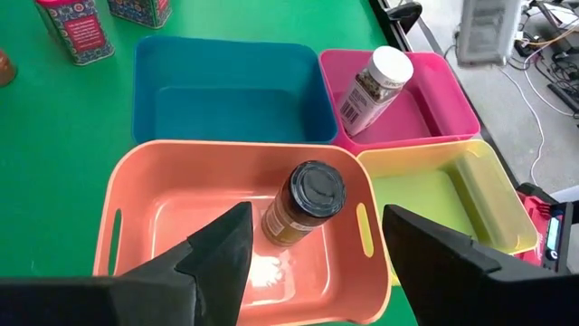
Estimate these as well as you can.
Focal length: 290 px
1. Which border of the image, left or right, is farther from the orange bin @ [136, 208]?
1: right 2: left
1
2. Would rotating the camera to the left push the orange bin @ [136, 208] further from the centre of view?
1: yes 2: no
2
